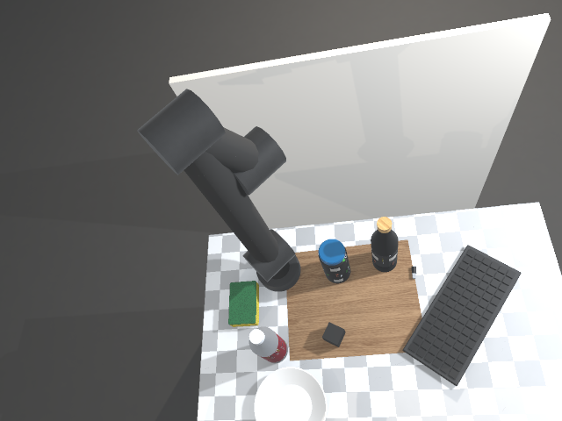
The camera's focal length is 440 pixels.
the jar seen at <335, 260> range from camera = 0.977 m.
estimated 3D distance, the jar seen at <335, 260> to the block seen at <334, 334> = 0.179 m.
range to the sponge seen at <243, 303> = 1.102 m.
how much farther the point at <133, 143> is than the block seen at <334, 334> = 1.401 m.
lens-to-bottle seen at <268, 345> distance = 0.933 m.
